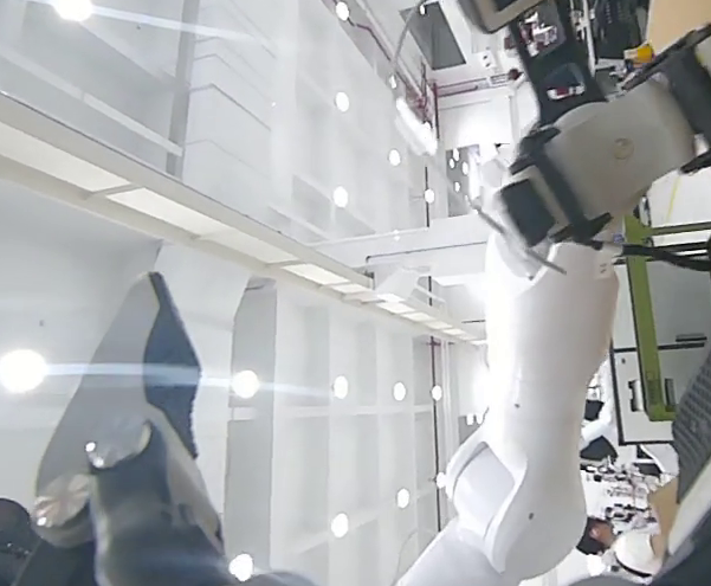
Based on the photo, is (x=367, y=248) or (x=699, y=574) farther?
(x=367, y=248)

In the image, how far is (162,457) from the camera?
87 millimetres

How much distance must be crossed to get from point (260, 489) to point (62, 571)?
16.663 ft

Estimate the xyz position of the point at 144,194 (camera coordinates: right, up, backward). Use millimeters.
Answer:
(-1385, 656, -3935)

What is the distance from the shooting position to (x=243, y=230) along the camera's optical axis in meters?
4.32

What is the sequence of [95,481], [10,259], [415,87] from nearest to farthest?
[95,481] → [10,259] → [415,87]

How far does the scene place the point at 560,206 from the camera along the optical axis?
21.4cm

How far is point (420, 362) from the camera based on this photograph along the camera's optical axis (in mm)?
7136

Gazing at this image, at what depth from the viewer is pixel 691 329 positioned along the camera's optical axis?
1.94 m

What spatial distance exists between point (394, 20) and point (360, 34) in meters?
0.52

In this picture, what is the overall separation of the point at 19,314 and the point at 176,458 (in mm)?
4117

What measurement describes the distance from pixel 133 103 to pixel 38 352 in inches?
70.41

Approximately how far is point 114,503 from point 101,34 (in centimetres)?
462.3

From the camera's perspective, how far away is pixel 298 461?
534.5 centimetres

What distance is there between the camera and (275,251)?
4.65 meters

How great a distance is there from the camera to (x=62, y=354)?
3.91 meters

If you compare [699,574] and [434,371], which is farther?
[434,371]

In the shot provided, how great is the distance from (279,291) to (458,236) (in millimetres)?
1771

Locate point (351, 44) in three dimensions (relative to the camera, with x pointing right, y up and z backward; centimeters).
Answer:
(-9.8, 264.3, -590.1)

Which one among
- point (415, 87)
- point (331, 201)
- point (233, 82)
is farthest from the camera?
point (415, 87)

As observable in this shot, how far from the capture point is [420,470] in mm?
6890

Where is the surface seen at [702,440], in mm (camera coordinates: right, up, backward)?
(52, -23, -80)

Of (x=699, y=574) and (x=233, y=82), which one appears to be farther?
(x=233, y=82)
